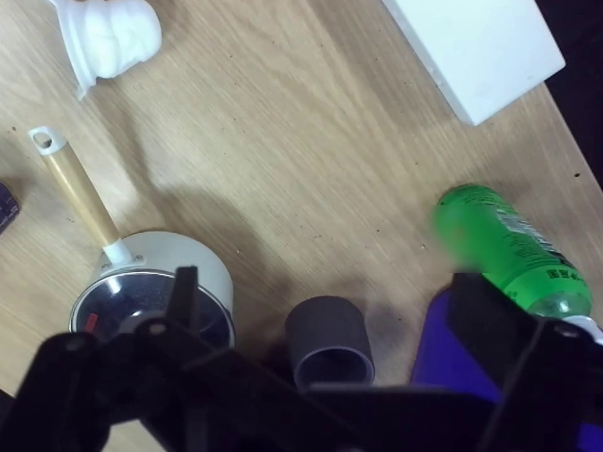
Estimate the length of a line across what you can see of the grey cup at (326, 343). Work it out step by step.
Physical span ≈ 8.9 cm
Opposite edges: (287, 351), (367, 335)
Apparent span = sqrt((367 - 287)^2 + (351 - 335)^2) = 82 px
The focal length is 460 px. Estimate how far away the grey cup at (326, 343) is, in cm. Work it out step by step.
Distance = focal length * physical span / apparent span = 460 * 8.9 / 82 = 49.9 cm
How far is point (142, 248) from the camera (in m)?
0.455
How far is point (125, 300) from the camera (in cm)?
44.4
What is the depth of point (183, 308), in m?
0.128
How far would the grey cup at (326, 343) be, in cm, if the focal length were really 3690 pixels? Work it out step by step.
Distance = focal length * physical span / apparent span = 3690 * 8.9 / 82 = 400.5 cm
